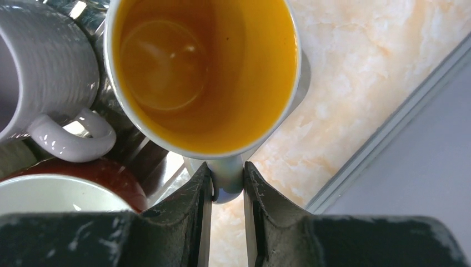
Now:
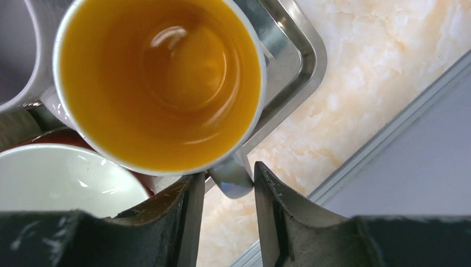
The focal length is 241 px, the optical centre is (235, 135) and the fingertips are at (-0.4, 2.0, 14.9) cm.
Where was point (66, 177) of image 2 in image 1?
[62, 202]
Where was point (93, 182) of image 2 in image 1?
[88, 205]
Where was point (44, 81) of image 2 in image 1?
[30, 113]
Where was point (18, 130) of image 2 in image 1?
[12, 162]
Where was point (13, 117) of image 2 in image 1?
[7, 148]
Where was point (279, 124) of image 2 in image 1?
[269, 136]
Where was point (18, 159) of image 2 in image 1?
[16, 189]
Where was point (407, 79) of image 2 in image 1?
[394, 83]
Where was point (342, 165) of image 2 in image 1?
[338, 172]
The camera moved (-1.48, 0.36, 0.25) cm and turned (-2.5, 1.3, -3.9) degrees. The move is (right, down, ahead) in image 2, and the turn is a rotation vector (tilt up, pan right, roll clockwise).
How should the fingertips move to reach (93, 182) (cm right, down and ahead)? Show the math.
Same point in image 1: (88, 205)
Lens distortion: small
Corrected for the turn = (88, 205) rotated by (2.5, -1.3, 3.9) degrees = (78, 184)
Disparity in x = 78 - 93 = -15 px
Pixels from centre = 78 - 235 = -157 px
Depth = (focal length * move right - pixels from centre * move ahead) / disparity = (241 * (-1.48) - (-157) * 0.25) / (-15) = (-356.68 - (-39.25)) / (-15) = -317.43 / (-15) = 21.2 cm
Right of the camera ≈ -12.7 cm
Down from the camera ≈ 4.2 cm
From the fingertips = (right, down, depth) - fingertips = (-12.7, 4.2, 21.2) - (-0.4, 2.0, 14.9) = (-12.3, 2.2, 6.3) cm
Between the fingers? no
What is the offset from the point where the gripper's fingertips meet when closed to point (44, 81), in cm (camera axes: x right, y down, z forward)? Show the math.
Same point in image 1: (30, 113)
Lens distortion: small
Corrected for the turn = (30, 113) rotated by (2.5, -1.3, 3.9) degrees = (21, 87)
Disparity in x = 21 - 44 = -23 px
Pixels from centre = 21 - 235 = -214 px
Depth = (focal length * move right - pixels from centre * move ahead) / disparity = (241 * (-1.48) - (-214) * 0.25) / (-23) = (-356.68 - (-53.5)) / (-23) = -303.18 / (-23) = 13.2 cm
Right of the camera = (x - centre x) * depth / focal length = (44 - 235) * 13.2 / 241 = -10.5 cm
Down from the camera = (y - centre y) * depth / focal length = (81 - 135) * 13.2 / 241 = -3.0 cm
From the fingertips = (right, down, depth) - fingertips = (-10.5, -3.0, 13.2) - (-0.4, 2.0, 14.9) = (-10.1, -5.0, -1.7) cm
Between the fingers? no
